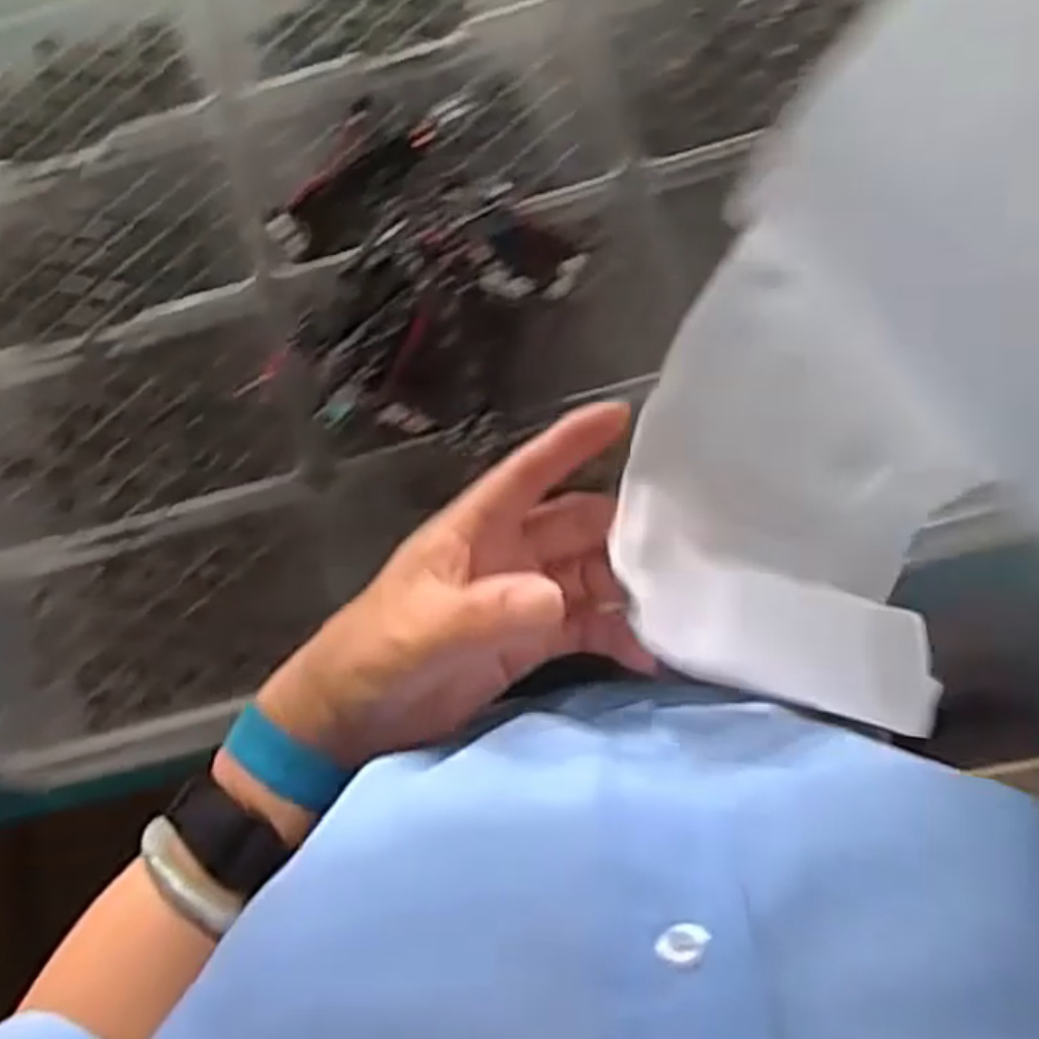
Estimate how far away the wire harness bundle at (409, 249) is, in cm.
49.2
